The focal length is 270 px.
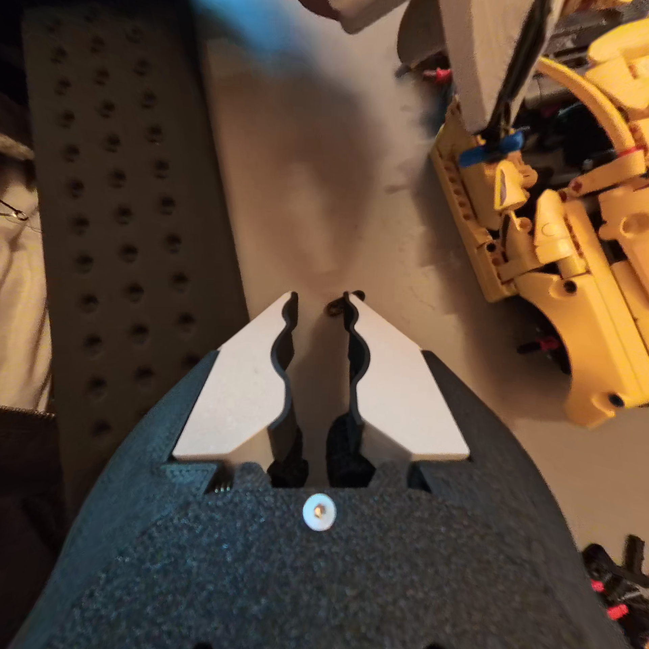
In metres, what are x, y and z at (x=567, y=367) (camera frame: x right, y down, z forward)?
(0.129, 0.023, 0.144)

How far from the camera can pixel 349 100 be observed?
0.176 meters

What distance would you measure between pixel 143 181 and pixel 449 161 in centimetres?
17.3

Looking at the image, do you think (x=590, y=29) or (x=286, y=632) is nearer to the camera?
(x=286, y=632)

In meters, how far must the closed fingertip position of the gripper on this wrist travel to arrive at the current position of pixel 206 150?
0.110

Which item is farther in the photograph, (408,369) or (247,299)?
(247,299)

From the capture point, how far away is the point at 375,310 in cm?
15.9

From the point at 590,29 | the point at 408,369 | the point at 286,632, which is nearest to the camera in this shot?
the point at 286,632

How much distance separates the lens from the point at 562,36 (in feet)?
0.435

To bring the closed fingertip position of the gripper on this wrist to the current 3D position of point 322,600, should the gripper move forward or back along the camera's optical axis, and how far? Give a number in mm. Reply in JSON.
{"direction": "back", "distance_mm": 112}

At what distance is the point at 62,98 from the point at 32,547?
0.737 feet

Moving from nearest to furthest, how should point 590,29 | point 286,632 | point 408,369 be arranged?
point 286,632 < point 408,369 < point 590,29

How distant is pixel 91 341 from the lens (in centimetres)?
13.6

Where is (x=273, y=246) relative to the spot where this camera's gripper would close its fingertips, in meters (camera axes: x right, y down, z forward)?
(-0.030, -0.032, 0.011)

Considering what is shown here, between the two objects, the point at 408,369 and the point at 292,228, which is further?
the point at 292,228

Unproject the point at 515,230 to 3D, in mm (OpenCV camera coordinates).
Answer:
(87, -43, 124)

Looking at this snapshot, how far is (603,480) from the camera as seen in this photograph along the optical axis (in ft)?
0.476

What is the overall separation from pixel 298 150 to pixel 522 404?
0.200 m

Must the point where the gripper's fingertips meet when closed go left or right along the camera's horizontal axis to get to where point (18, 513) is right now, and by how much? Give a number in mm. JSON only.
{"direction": "left", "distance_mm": 129}

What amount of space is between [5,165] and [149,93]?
112 millimetres

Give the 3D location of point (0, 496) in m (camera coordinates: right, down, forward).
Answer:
(-0.135, 0.072, 0.113)

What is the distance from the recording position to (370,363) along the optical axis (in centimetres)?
8.9

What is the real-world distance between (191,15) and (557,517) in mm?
304

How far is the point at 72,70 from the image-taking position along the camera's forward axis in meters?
0.155

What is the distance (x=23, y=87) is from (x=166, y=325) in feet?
0.642

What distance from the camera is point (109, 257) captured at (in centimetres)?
14.1

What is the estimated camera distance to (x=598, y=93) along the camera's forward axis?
101 millimetres
